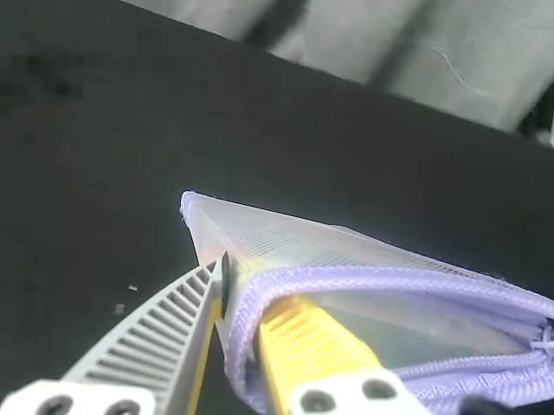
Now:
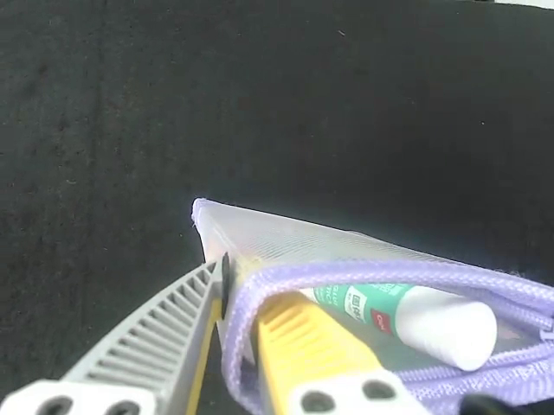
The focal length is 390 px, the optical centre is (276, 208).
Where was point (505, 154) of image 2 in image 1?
out of view
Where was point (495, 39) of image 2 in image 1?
out of view
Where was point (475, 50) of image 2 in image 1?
out of view
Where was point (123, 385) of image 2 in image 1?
on the gripper
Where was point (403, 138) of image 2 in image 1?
out of view
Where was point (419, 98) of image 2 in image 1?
out of view
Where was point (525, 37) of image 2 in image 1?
out of view
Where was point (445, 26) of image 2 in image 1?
out of view
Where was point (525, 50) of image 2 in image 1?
out of view
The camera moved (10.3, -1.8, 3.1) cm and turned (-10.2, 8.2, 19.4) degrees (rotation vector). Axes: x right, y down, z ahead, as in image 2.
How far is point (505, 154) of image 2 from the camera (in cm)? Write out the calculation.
In image 1: out of view, so can't triangulate
Depth by eye ≈ 35.3 cm
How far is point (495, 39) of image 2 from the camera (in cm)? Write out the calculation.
In image 1: out of view, so can't triangulate
Depth by eye ≈ 37.7 cm
